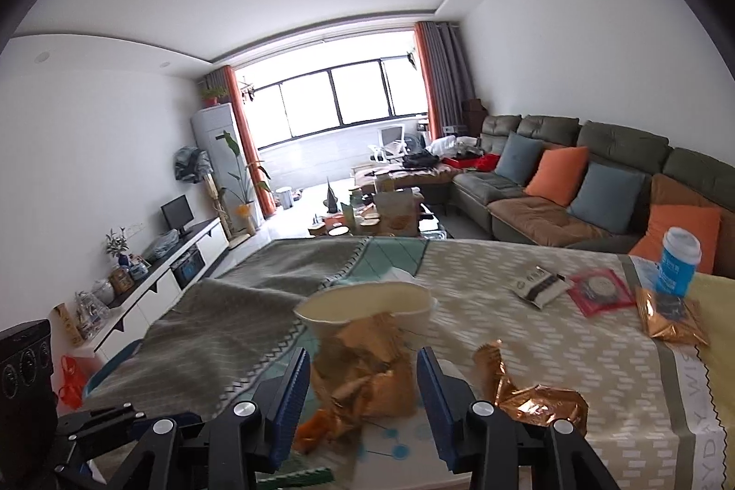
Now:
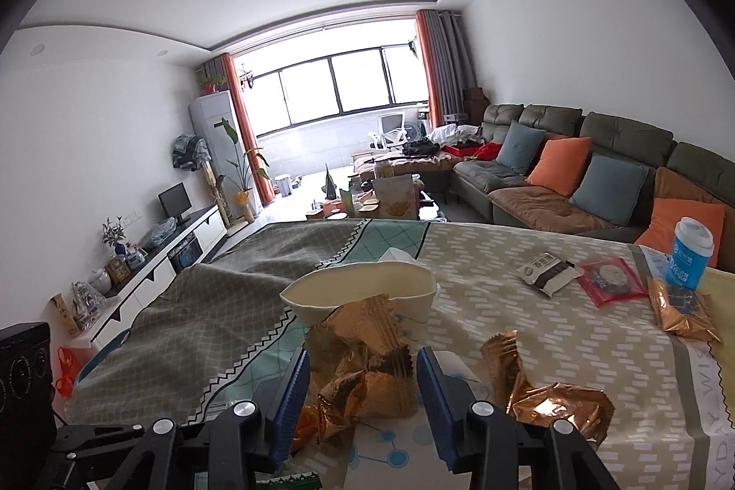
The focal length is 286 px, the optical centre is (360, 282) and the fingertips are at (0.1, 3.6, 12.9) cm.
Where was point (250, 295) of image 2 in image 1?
[260, 310]
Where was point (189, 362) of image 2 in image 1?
[204, 372]
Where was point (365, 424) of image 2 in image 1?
[372, 423]
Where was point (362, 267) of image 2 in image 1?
[367, 286]
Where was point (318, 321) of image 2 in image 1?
[329, 334]
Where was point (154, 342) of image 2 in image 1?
[168, 353]
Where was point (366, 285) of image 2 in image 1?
[371, 303]
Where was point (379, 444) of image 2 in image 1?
[384, 440]
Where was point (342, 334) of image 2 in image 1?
[351, 345]
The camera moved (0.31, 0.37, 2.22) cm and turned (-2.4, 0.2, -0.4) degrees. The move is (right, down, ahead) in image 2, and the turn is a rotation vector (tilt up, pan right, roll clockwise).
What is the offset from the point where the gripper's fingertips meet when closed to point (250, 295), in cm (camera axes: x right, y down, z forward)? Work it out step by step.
Match in image 1: (260, 310)
Lens distortion: small
Corrected for the turn = (260, 310) rotated by (2.4, -0.2, 0.4) degrees = (259, 297)
Disparity in x = 259 - 250 = 9 px, too small to triangulate
Estimated depth ~ 30.1 cm
Right of the camera ~ -12.3 cm
Down from the camera ~ 1.5 cm
From the fingertips = (right, down, depth) - fingertips = (-12.3, 1.5, 30.1) - (0.1, 3.6, 12.9) = (-12.4, -2.1, 17.2) cm
Between the fingers? no
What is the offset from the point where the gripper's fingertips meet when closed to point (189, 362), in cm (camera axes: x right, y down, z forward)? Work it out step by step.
Match in image 1: (204, 372)
Lens distortion: too large to triangulate
Estimated depth ~ 22.2 cm
Right of the camera ~ -15.9 cm
Down from the camera ~ 7.4 cm
From the fingertips = (right, down, depth) - fingertips = (-15.9, 7.4, 22.2) - (0.1, 3.6, 12.9) = (-16.0, 3.8, 9.3) cm
Between the fingers? no
